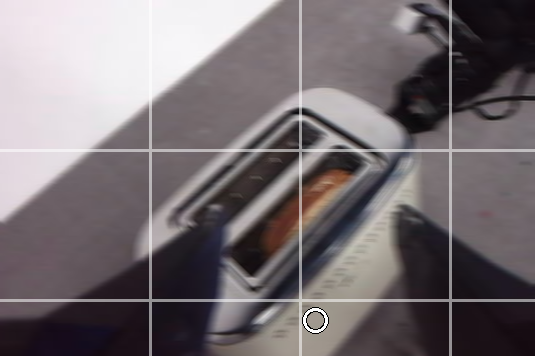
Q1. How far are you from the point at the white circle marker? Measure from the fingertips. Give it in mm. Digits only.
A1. 327

